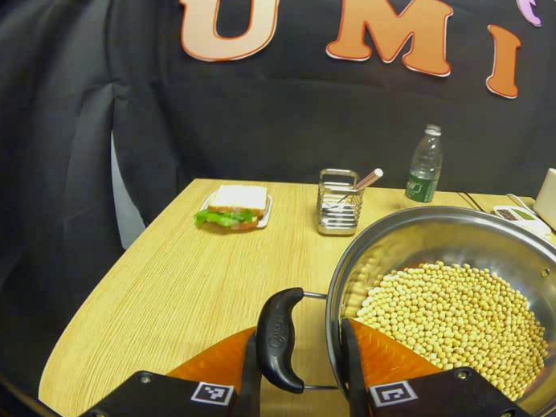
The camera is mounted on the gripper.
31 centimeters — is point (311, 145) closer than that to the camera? no
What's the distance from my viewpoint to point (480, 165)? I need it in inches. Somewhere near 26.1 inches.
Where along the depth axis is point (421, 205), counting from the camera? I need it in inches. It's about 18.3 inches away.
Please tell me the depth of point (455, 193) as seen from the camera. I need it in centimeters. Approximately 63.7 centimeters.
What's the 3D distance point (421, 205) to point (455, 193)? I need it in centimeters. roughly 30.1 centimeters
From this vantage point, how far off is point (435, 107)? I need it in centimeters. Approximately 58.5 centimeters.
